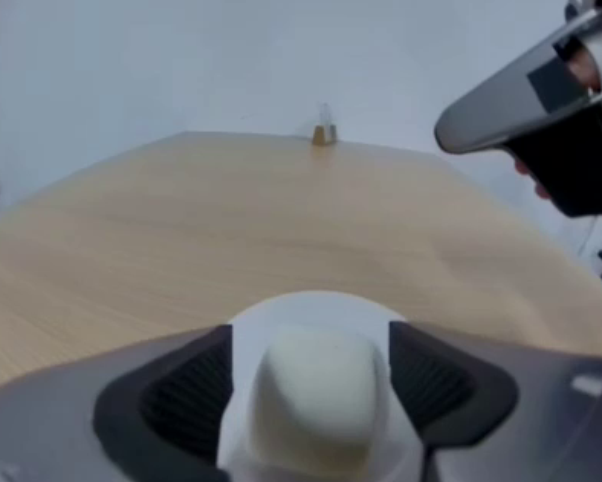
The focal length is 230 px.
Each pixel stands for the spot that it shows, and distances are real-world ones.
The direct distance between pixel <364, 231> and pixel <448, 83> works out to 747 mm.
The z-distance from the camera to pixel <379, 81> is 632 mm.
The depth of the small holder located at <326, 133> is 664 mm.
Along the camera's viewing axis, pixel <364, 231> is 280 mm out.
The Euclidean distance from the small holder located at <326, 133> to pixel <379, 280> measures 584 mm.
